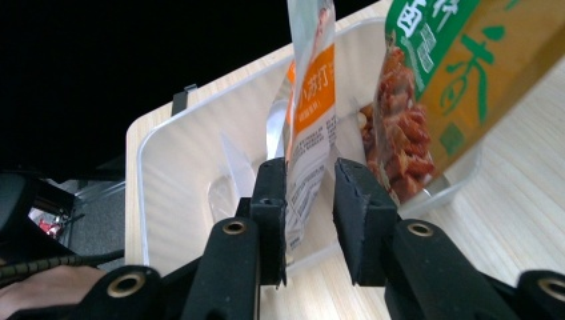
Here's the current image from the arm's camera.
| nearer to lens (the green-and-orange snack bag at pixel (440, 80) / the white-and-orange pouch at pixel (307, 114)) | The green-and-orange snack bag |
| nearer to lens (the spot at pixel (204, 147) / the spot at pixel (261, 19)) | The spot at pixel (204, 147) |
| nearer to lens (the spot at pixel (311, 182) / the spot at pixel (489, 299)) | The spot at pixel (489, 299) |
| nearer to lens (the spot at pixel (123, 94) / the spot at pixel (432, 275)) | The spot at pixel (432, 275) |
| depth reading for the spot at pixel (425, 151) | 0.16 m |
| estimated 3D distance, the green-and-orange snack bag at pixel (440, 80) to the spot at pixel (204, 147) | 0.20 m |
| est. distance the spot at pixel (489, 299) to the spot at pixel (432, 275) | 0.01 m |
